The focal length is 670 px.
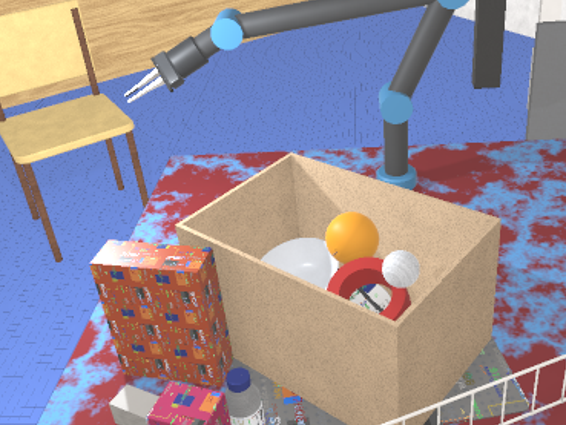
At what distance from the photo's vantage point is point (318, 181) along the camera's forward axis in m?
1.110

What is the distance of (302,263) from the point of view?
3.568 ft

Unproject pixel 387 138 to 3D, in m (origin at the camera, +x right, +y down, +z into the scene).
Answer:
(0.214, -0.151, 1.361)

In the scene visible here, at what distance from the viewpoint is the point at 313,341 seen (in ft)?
2.876

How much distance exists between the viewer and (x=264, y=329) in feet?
3.101

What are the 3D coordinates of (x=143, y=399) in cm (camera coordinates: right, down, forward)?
(-19.4, 26.0, 94.3)

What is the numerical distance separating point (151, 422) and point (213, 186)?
777 mm

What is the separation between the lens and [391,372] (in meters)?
0.795

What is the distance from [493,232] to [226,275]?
37.2 cm

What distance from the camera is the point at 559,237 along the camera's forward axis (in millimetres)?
1223

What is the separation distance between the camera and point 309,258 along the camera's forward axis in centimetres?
108.4

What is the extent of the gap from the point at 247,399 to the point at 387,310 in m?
0.220

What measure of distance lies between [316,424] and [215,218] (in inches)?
13.18

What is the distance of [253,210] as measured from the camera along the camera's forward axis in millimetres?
1092

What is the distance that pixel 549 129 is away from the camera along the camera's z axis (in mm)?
2239

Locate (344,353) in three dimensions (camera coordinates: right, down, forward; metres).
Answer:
(0.077, 0.177, 0.843)
